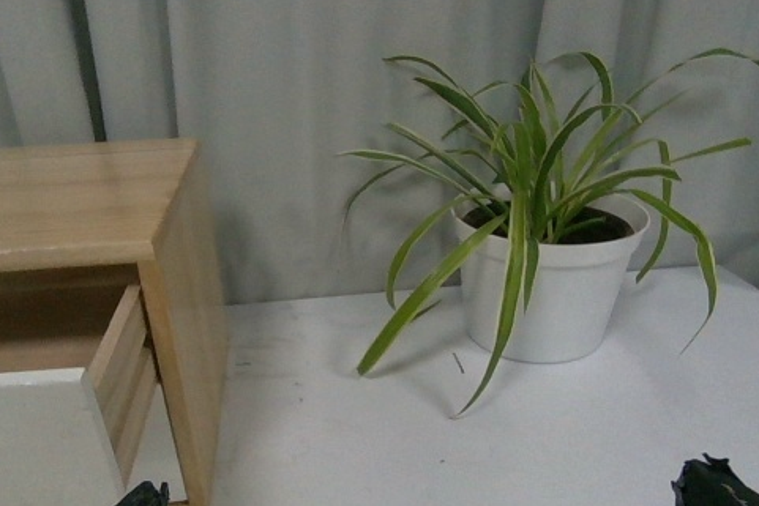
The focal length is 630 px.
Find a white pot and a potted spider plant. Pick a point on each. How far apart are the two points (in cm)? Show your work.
White pot: pixel (578, 284), depth ~ 56.0 cm
Potted spider plant: pixel (553, 202), depth ~ 58.9 cm
Offset across the image ~ 8.1 cm
Depth offset = 58.9 - 56.0 = 2.9 cm
Distance = sqrt(offset across the image**2 + depth offset**2) = sqrt(8.1**2 + 2.9**2) = 8.6 cm
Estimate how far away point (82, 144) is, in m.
0.597
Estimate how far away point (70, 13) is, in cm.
55.1
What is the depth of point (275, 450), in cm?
51.4
